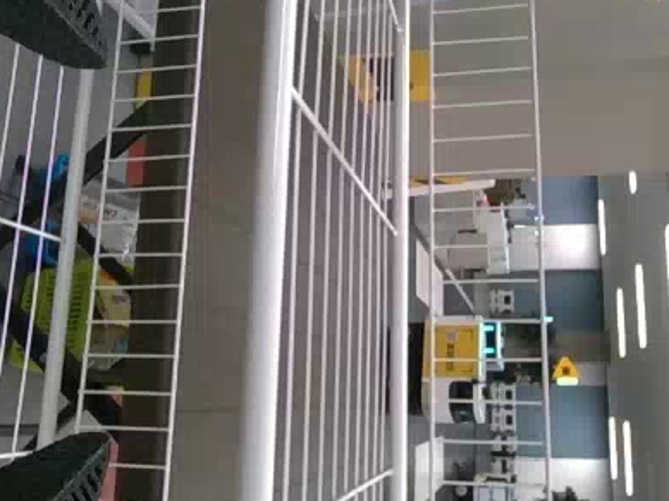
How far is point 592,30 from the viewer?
59.81 inches

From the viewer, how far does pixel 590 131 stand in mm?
1849

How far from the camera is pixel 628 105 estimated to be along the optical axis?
168.7 centimetres

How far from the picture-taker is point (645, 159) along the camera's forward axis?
6.633ft

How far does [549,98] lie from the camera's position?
66.02 inches

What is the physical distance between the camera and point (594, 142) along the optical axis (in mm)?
1913

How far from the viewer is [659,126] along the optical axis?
178.8 cm
